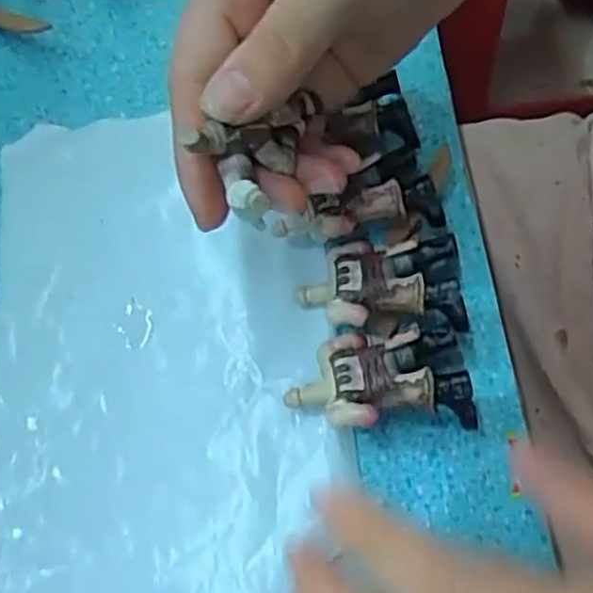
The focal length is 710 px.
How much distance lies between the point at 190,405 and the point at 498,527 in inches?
4.36

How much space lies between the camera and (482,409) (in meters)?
0.242

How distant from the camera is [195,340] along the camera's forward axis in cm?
26.1

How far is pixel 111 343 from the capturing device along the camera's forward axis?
26.5cm

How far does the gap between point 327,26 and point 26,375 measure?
0.157m

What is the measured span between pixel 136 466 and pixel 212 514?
0.100ft

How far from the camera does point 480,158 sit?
43.6 cm

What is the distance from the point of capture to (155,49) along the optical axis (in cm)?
31.9

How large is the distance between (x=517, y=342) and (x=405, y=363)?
179 mm

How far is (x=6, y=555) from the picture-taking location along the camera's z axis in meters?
0.237

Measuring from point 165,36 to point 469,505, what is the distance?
0.233 meters

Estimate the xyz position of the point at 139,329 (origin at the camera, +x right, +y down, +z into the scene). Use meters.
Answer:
(-0.054, 0.012, 0.266)

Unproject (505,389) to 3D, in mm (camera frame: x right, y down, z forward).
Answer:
(75, 32, 243)

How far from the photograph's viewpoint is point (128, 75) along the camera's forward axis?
1.032 ft

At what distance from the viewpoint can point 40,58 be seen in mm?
321

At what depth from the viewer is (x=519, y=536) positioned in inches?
8.80

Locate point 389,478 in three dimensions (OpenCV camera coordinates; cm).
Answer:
(3.2, 6.0, 23.6)

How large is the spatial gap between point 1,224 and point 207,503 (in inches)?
5.34
